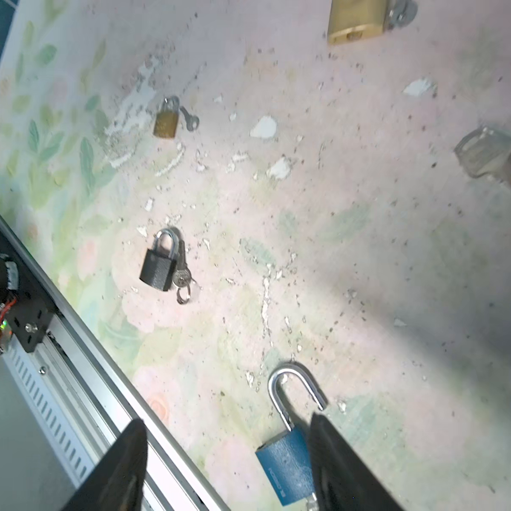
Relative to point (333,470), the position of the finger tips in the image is higher.
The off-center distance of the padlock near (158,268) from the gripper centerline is 5.5 cm to the left.
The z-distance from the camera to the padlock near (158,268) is 25.7 cm.
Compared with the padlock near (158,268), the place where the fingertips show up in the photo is lower.
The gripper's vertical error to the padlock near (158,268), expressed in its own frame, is 3.0 cm down.
